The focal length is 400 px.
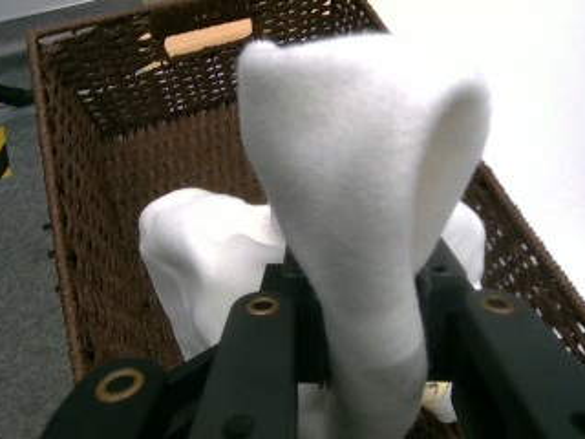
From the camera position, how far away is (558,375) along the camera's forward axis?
55 millimetres

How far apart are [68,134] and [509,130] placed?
0.412 meters

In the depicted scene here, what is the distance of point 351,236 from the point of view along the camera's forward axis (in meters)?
0.064

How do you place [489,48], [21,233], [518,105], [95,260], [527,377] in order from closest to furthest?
1. [527,377]
2. [95,260]
3. [518,105]
4. [489,48]
5. [21,233]

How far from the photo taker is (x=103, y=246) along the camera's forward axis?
0.291 metres

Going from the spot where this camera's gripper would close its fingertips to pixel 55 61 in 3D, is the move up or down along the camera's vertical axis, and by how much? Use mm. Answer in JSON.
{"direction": "up", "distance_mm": 129}

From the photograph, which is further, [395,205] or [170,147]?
[170,147]

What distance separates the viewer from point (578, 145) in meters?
0.398

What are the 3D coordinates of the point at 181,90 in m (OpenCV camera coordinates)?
(-0.107, -0.126, 0.391)

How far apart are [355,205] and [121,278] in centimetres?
28.4

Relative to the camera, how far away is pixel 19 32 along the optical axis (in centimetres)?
128.9

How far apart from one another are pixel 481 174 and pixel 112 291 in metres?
0.258

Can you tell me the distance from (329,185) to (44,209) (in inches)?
46.18

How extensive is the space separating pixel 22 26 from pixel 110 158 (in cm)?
124.6

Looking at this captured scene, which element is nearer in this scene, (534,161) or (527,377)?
(527,377)

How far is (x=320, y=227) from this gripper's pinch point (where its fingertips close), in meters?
0.047

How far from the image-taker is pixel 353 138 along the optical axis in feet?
0.195

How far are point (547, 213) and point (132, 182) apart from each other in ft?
1.290

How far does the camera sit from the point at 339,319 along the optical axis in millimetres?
73

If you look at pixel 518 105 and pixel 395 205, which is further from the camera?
pixel 518 105

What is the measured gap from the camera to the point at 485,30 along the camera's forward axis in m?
0.475

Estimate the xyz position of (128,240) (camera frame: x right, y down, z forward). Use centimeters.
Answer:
(-14.1, 1.8, 35.1)

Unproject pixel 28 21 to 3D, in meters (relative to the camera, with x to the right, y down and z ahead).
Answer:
(-0.827, -0.623, 1.281)

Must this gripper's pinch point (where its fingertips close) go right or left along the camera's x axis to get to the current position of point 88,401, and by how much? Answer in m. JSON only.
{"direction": "left", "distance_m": 0.046}

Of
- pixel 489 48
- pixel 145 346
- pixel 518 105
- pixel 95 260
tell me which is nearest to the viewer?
pixel 95 260

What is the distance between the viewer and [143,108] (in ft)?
1.284

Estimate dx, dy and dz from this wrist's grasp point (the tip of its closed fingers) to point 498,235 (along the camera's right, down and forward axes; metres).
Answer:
(0.120, 0.004, 0.143)
